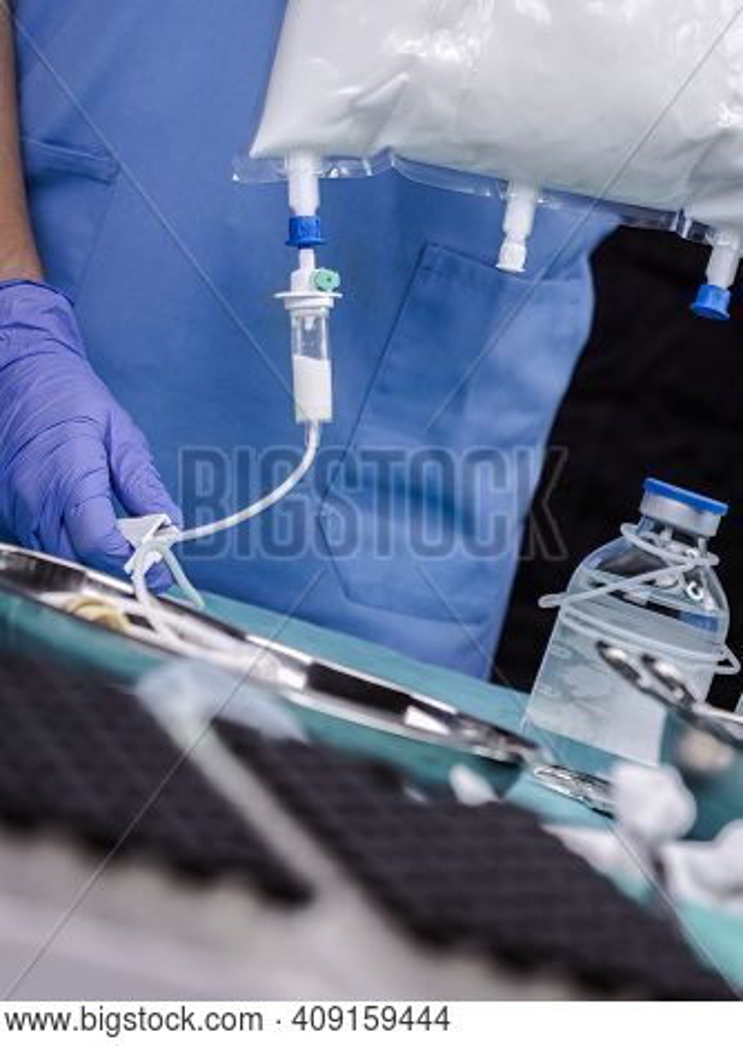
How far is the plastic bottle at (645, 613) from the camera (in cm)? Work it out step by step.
Endpoints: (726, 505), (534, 727)
Real span ≈ 12.0 cm
Apparent span = √((726 − 534)² + (727 − 505)²) = 294 px
Focal length ≈ 3000 px
Depth = focal length × real span / apparent span = 3000 × 12.0 / 294 = 122.4 cm
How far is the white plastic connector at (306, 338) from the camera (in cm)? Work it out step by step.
Endpoints: (311, 250), (300, 424)
Real span ≈ 7.3 cm
Apparent span = √((311 − 300)² + (424 − 250)²) = 174 px
Depth = focal length × real span / apparent span = 3000 × 7.3 / 174 = 125.9 cm
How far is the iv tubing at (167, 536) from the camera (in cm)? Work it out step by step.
Endpoints: (320, 412), (158, 635)
Real span ≈ 10.8 cm
Apparent span = √((320 − 158)² + (635 − 412)²) = 276 px
Depth = focal length × real span / apparent span = 3000 × 10.8 / 276 = 117.4 cm
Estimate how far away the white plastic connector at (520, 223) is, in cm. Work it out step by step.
Endpoints: (524, 185), (511, 273)
Real span ≈ 3.7 cm
Apparent span = √((524 − 511)² + (273 − 185)²) = 89 px
Depth = focal length × real span / apparent span = 3000 × 3.7 / 89 = 124.7 cm
